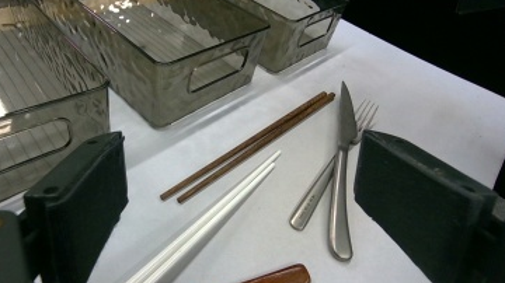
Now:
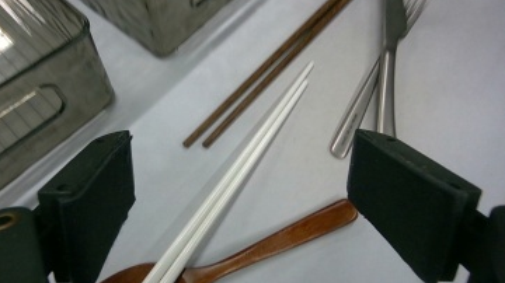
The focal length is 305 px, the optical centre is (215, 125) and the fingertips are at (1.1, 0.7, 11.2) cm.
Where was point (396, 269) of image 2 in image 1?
out of view
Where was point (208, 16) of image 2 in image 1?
[199, 104]
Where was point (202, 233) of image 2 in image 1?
[161, 274]
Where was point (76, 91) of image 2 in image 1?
[84, 131]
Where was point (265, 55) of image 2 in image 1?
[242, 139]
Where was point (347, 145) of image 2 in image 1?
[305, 218]
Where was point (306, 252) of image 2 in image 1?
out of view
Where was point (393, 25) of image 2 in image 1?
[346, 132]
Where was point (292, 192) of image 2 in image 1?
[252, 253]
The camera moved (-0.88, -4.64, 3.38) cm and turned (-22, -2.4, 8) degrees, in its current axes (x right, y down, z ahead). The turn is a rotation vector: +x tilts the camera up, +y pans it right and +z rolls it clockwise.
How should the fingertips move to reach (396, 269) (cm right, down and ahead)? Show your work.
Same point in image 1: out of view, so can't triangulate
Depth by eye ≈ 19.1 cm
Right of the camera ≈ 11.5 cm
Down from the camera ≈ 9.1 cm
From the fingertips = (right, down, depth) - fingertips = (11.5, 9.1, 19.1) - (1.1, 0.7, 11.2) = (10.4, 8.4, 7.9) cm
Between the fingers? no
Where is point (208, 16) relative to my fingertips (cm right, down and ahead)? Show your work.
Same point in image 1: (199, 104)
Lens distortion: small
Corrected for the turn = (199, 104) rotated by (22, 2.4, -8) degrees = (199, -21)
Parallax in y = -21 - 16 = -37 px
Pixels from centre = -21 - 125 = -146 px
Depth = (focal length · move down - pixels from centre · move ahead) / parallax = (305 · (-4.64) - (-146) · 3.38) / (-37) = (-1415.2 - (-493.48)) / (-37) = -921.72 / (-37) = 24.9 cm
Right of the camera = (x - centre x) · depth / focal length = (208 - 215) · 24.9 / 305 = -0.6 cm
Down from the camera = (y - centre y) · depth / focal length = (16 - 125) · 24.9 / 305 = -8.9 cm
From the fingertips = (right, down, depth) - fingertips = (-0.6, -8.9, 24.9) - (1.1, 0.7, 11.2) = (-1.7, -9.6, 13.7) cm
Between the fingers? no
